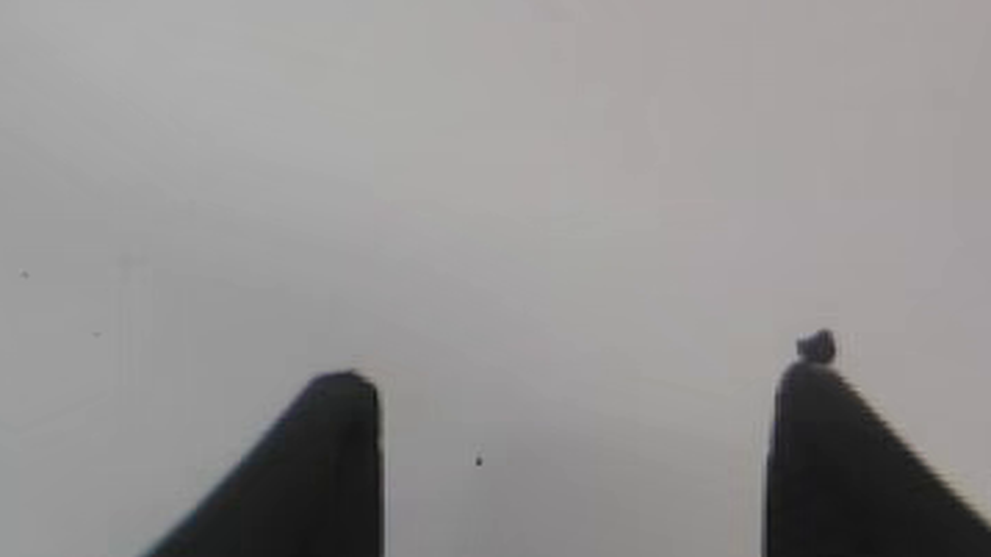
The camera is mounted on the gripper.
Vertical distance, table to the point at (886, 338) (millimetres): 0
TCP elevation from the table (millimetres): 208
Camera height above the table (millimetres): 329
